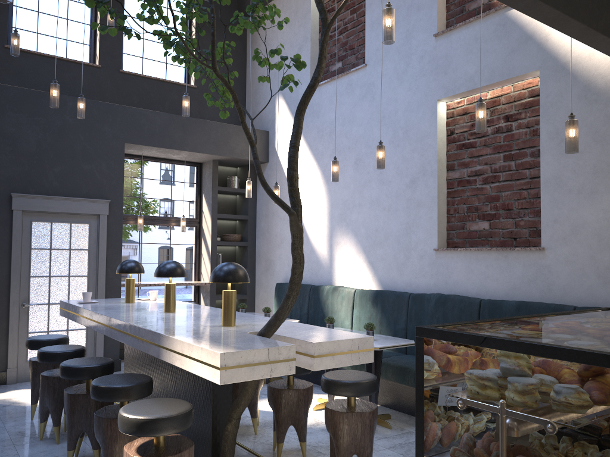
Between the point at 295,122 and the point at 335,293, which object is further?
the point at 335,293

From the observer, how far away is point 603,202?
4.22 meters

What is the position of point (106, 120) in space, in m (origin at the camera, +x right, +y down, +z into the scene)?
(-2.58, -1.47, 6.88)

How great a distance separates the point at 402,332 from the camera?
566cm

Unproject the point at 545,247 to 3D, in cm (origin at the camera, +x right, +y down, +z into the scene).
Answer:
(210, 13, 461)

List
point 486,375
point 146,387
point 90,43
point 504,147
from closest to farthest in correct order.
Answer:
point 486,375, point 146,387, point 504,147, point 90,43

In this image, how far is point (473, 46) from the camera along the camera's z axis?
5.29 m

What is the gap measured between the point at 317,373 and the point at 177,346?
142 inches

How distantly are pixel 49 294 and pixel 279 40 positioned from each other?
4.96 m

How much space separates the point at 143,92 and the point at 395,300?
16.3 ft

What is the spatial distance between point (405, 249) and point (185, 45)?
12.7 ft

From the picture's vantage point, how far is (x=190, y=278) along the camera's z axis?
27.3 ft

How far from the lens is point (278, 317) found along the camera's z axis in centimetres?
294

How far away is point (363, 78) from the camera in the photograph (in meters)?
6.60

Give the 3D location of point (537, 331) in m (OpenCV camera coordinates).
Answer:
(0.67, 0.28, 1.53)

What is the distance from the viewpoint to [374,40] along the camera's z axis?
6462 mm

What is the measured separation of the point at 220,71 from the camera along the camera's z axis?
8727 mm

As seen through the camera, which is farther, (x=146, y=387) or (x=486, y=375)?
(x=146, y=387)

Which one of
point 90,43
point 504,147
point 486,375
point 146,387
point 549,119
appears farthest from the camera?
point 90,43

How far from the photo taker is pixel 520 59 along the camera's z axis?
15.9 feet

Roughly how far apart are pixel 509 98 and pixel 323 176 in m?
2.76

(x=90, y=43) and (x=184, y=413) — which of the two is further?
(x=90, y=43)

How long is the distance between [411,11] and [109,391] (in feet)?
16.6
